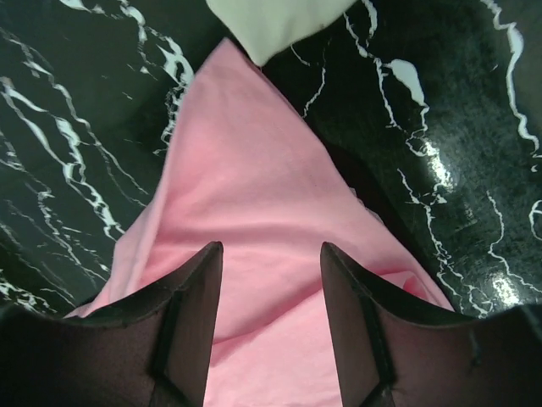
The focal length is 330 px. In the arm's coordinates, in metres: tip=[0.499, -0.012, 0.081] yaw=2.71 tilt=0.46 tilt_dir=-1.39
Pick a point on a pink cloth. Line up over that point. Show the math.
Pink cloth: at (251, 182)
Spot straight below the gripper: (301, 188)
Gap right in the image ≈ -0.033 m
Gap up in the image ≈ 0.001 m
Image right, in the arm's axes = (cos(yaw), sin(yaw)) = (cos(2.71), sin(2.71)) = (-0.908, 0.418)
Image up, in the arm's axes = (-sin(yaw), cos(yaw)) = (-0.418, -0.908)
Move = gap right · image right + gap up · image up = -0.033 · (-0.908, 0.418) + 0.001 · (-0.418, -0.908) = (0.030, -0.015) m
New position = tip + move = (0.499, -0.012) + (0.030, -0.015) = (0.529, -0.027) m
Distance to move = √(0.030² + (-0.015)²) = 0.034 m
Lined up before moving (within 0.02 m)? 0.034 ≥ 0.02, so no
